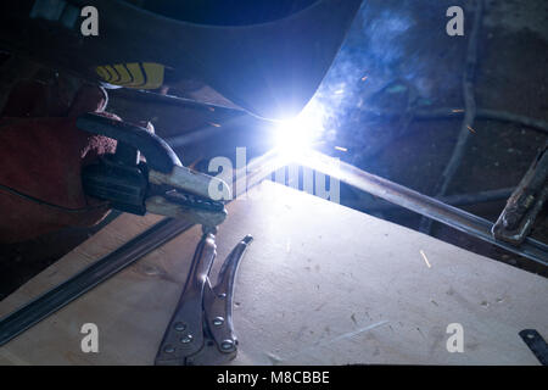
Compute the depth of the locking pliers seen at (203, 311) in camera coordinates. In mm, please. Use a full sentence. The estimated depth of the locking pliers seen at (203, 311) from the camera is 619 mm.
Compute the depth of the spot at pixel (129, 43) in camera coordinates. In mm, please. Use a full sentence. The estimated depth of the spot at pixel (129, 43) from the camera is 555 mm.
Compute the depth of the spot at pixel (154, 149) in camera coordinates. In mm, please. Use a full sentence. The estimated depth of the spot at pixel (154, 149) from the camera is 611 mm.
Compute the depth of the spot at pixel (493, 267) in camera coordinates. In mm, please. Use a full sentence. The estimated depth of the spot at pixel (493, 267) from the camera is 724 mm.
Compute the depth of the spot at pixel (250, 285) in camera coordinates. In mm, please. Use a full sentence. The estimated depth of the spot at pixel (250, 285) from the camera is 663 mm.
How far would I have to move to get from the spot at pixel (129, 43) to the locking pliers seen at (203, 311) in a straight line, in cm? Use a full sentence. The Euclidean distance from the spot at pixel (129, 43) to the locking pliers seen at (203, 311) measures 27.8 cm.
